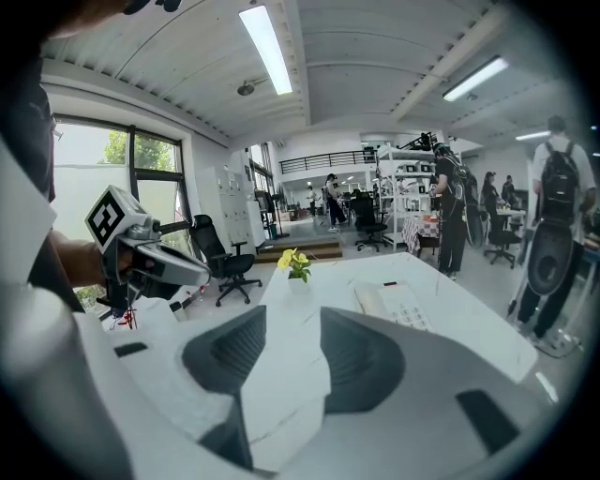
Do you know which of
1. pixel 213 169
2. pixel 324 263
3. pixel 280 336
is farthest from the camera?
pixel 213 169

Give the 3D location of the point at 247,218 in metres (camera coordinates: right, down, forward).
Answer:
(-0.931, -0.423, 2.779)

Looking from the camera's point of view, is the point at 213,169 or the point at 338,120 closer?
the point at 213,169

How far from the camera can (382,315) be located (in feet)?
0.778

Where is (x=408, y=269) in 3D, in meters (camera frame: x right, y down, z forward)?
(0.478, 0.124, 0.486)

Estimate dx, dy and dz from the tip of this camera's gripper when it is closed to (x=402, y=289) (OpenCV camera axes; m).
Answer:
(0.292, 0.076, 0.197)

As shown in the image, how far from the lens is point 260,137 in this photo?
2689 mm

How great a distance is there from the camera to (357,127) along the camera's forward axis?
236.6 centimetres

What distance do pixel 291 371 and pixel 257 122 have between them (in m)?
3.448

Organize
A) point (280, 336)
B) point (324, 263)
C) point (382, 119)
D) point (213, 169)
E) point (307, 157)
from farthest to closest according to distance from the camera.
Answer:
point (307, 157), point (382, 119), point (213, 169), point (324, 263), point (280, 336)

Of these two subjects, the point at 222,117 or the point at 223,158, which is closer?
the point at 222,117

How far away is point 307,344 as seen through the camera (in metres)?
0.282

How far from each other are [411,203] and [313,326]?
20.903 feet

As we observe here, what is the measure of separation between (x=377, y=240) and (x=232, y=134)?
3967 millimetres

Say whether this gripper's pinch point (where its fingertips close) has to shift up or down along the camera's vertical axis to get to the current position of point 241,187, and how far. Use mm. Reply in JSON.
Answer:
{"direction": "up", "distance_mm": 1094}

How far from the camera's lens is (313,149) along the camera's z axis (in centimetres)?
412.6

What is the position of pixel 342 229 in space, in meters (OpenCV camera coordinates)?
(1.263, -0.268, 3.479)

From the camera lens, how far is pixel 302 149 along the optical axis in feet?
13.759

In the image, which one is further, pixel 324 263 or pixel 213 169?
pixel 213 169

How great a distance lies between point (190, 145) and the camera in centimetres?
177.5

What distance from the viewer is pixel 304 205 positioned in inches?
191.84

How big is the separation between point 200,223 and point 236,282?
0.892m

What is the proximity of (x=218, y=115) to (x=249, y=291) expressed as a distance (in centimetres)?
297.9

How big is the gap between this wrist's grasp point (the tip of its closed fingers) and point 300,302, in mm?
367

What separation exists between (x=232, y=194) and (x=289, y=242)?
161.7cm

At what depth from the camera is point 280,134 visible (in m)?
2.620

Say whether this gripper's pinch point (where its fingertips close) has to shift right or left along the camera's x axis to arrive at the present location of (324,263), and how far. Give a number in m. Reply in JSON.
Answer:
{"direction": "right", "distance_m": 0.165}
